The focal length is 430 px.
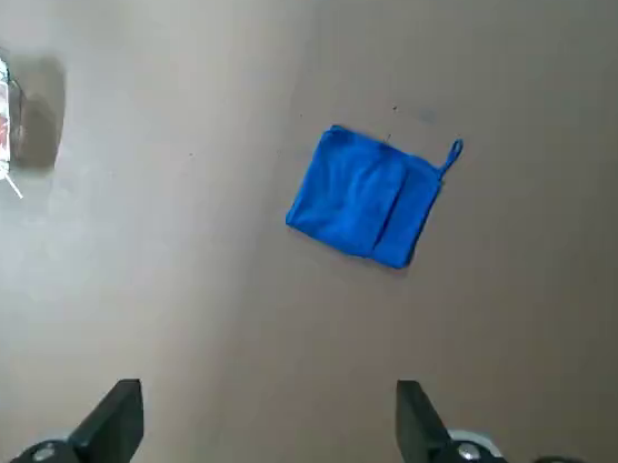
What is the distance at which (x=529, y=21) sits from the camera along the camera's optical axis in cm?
54.8

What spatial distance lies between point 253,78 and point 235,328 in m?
0.341

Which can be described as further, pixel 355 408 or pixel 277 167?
pixel 355 408

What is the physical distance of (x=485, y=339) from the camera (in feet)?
1.993

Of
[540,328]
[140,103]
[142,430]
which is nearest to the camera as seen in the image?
[142,430]

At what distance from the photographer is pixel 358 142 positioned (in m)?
0.562

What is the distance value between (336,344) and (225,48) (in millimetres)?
427

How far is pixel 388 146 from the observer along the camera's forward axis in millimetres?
568

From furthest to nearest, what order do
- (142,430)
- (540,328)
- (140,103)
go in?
(540,328) > (140,103) > (142,430)

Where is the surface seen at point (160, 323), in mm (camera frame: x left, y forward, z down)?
(211, 604, 131)

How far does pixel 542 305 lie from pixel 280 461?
0.438 metres

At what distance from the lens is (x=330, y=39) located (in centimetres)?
55.1

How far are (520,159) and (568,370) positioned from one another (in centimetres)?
30.8

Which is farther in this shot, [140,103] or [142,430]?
[140,103]

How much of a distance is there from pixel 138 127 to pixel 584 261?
0.628 m

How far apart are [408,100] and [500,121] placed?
124 millimetres

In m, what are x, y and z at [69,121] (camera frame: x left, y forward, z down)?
(0.321, 0.565, -0.148)

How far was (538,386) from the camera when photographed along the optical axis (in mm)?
617

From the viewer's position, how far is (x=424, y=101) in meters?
0.562

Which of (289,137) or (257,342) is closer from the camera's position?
(289,137)

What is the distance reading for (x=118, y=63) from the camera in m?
0.555

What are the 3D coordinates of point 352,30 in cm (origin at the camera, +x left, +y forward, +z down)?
(-5.6, 55.0, -25.7)

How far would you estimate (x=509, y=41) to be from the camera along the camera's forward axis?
0.552 meters
